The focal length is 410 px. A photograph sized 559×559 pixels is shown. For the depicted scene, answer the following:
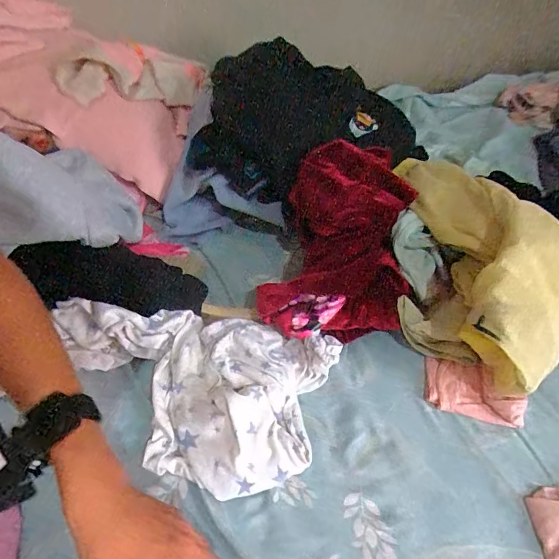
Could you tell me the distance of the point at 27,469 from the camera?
1.103 ft

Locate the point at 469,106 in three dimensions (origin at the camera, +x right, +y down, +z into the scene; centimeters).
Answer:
(44.0, -39.9, 95.4)

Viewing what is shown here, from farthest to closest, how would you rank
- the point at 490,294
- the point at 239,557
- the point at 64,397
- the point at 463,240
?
the point at 463,240, the point at 490,294, the point at 239,557, the point at 64,397

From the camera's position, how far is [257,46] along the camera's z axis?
0.61 metres

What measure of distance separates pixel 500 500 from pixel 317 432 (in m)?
0.20

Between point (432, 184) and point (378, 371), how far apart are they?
300 millimetres

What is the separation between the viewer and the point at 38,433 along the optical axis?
0.34 meters

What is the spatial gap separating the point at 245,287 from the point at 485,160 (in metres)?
0.56

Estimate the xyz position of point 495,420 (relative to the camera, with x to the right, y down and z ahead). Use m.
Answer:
(0.257, 0.168, 0.491)

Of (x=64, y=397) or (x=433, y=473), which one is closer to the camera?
(x=64, y=397)

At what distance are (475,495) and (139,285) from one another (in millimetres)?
482

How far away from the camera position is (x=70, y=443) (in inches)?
12.93

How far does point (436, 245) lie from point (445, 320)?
111 mm

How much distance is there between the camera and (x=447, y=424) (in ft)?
1.63

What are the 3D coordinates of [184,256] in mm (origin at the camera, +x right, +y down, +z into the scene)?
(-154, -38, 672)

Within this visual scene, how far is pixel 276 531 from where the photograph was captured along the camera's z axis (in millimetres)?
426

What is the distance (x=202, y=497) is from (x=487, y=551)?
0.29m

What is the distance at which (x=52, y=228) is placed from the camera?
0.54m

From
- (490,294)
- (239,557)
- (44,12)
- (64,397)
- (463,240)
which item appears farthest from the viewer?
(44,12)

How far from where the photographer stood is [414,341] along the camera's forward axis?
0.55 meters

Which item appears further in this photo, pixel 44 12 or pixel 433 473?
pixel 44 12

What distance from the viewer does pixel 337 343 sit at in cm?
54.5

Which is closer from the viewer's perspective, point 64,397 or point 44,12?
point 64,397
